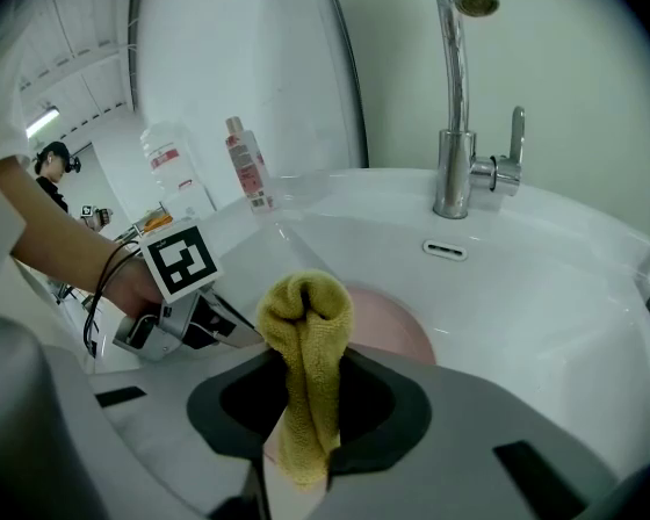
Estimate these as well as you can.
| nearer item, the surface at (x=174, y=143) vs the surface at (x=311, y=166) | The surface at (x=311, y=166). |
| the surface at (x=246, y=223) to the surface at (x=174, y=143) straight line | 114.6 centimeters. |
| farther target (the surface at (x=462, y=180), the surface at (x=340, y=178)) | The surface at (x=340, y=178). |
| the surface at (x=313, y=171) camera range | 36.4 centimeters. |
